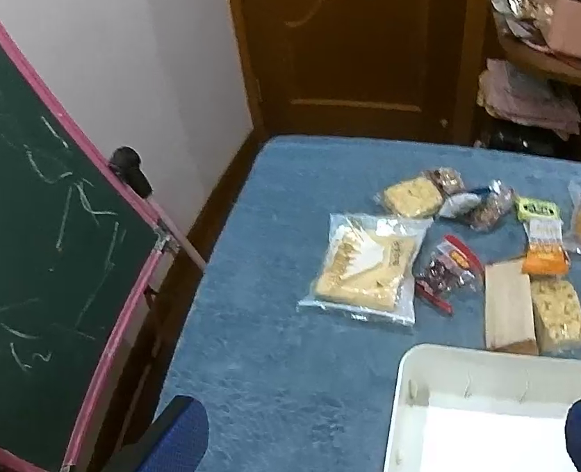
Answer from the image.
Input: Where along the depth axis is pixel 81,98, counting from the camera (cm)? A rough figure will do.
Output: 91
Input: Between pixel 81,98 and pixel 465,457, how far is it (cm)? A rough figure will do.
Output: 104
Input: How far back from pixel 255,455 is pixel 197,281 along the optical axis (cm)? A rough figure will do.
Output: 105
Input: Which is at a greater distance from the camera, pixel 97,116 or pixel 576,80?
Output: pixel 97,116
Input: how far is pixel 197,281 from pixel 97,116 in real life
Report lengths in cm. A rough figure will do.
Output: 67
